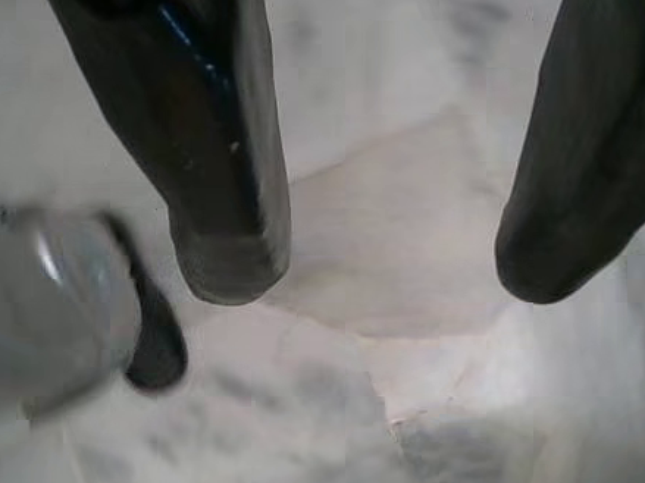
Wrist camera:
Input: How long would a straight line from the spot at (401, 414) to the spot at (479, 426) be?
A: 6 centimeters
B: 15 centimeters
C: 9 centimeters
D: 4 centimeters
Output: C
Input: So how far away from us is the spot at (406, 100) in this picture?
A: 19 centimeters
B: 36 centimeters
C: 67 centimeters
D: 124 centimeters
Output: C
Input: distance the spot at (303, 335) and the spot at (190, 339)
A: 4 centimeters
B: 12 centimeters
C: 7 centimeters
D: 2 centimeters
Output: B
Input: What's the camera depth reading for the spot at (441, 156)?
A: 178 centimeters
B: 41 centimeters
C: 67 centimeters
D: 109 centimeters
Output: C
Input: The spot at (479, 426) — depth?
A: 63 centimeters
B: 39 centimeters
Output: A
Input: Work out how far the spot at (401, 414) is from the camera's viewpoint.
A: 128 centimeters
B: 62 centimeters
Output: B
